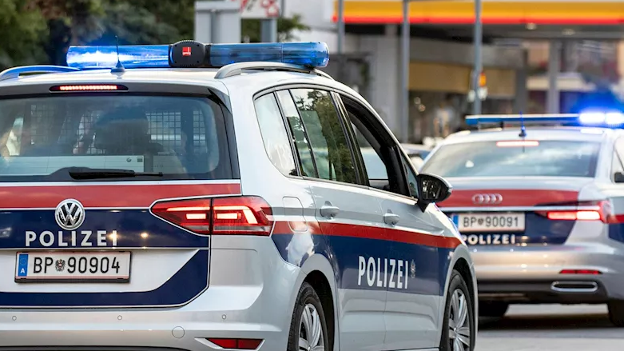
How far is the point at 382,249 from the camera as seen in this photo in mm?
9829

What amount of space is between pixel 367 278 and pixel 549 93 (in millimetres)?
68393

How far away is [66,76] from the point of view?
29.2ft

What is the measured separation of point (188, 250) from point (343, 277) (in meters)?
1.08

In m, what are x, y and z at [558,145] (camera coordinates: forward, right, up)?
(16.19, 1.99, 0.25)

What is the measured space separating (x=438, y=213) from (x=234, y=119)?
2511 mm

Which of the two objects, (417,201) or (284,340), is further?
(417,201)

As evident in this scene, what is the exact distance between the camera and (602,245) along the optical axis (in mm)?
15466

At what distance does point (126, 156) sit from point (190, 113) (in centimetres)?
33

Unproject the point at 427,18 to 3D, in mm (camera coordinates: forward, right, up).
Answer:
(65411, 3750, 5105)

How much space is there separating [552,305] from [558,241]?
14.9 feet

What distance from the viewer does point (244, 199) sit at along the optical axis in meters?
8.45

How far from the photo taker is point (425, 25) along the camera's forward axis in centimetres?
6785

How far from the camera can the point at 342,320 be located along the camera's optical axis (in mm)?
9284

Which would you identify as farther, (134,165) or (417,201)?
(417,201)

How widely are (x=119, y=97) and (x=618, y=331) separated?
8.01m

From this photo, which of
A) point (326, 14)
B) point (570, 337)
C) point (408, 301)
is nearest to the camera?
point (408, 301)

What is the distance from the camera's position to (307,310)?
29.1ft

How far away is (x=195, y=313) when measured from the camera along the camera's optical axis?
8.38m

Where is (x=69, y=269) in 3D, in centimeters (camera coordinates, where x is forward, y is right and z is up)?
(847, -102, -40)

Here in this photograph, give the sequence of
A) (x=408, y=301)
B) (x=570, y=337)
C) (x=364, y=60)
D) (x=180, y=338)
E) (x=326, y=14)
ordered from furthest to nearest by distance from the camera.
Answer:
(x=326, y=14)
(x=364, y=60)
(x=570, y=337)
(x=408, y=301)
(x=180, y=338)

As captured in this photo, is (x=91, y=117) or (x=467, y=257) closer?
(x=91, y=117)

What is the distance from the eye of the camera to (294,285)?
28.2ft
